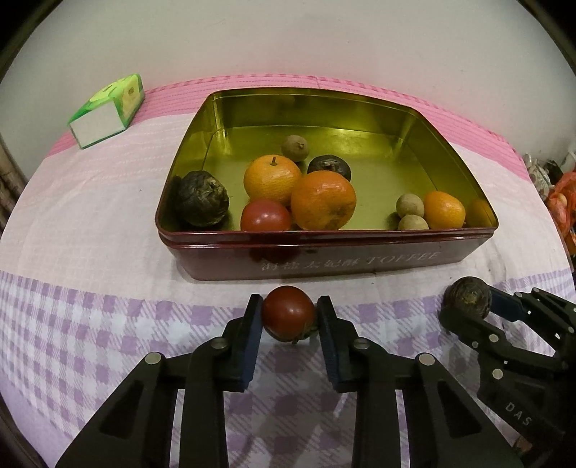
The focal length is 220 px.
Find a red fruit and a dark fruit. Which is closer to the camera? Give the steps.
Red fruit: at (261, 215), depth ≈ 12.7 cm
Dark fruit: at (333, 163), depth ≈ 16.0 cm
Comparison: 12.7 < 16.0
Closer: red fruit
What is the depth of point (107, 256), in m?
0.133
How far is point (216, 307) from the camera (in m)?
0.125
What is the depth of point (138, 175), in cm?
17.9
